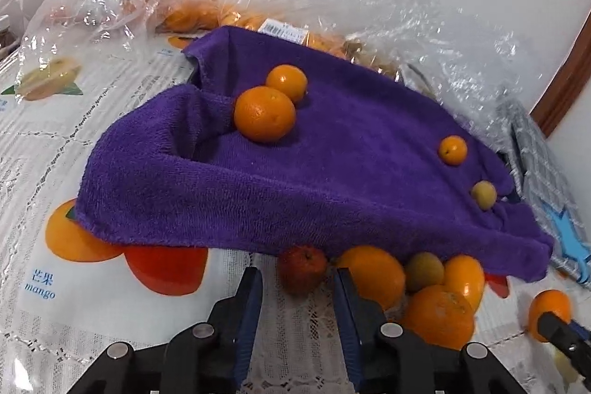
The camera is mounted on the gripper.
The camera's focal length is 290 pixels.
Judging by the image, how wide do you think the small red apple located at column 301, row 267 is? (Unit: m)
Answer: 0.022 m
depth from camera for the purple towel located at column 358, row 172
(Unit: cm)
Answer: 20.6 cm
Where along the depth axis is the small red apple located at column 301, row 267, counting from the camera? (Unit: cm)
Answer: 12.5 cm
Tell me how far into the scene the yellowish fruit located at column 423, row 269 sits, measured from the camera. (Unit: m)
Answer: 0.147 m
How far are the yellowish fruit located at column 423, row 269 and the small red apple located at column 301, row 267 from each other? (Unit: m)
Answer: 0.073 m
